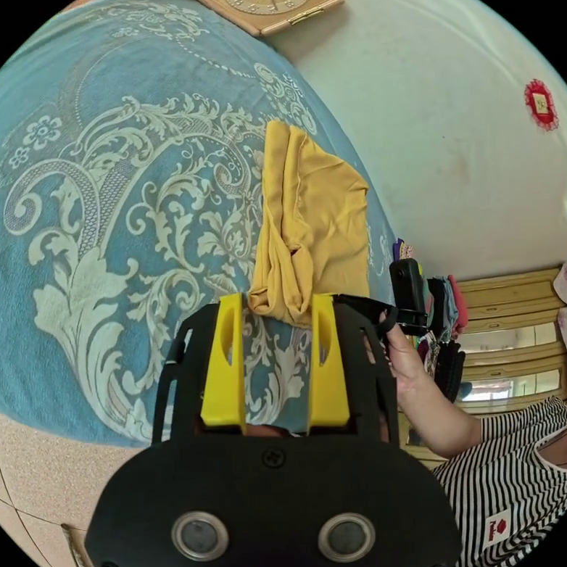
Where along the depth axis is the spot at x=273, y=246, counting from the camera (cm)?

It's roughly 31.1 cm from the lens.

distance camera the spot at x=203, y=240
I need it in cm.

About 24.1 cm from the camera.

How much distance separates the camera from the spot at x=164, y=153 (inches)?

About 8.1 in from the camera.

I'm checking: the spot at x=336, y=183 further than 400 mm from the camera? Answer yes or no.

Yes

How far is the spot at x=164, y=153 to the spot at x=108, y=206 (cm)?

About 10.8 cm apart.

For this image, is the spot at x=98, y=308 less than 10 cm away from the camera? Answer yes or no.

No

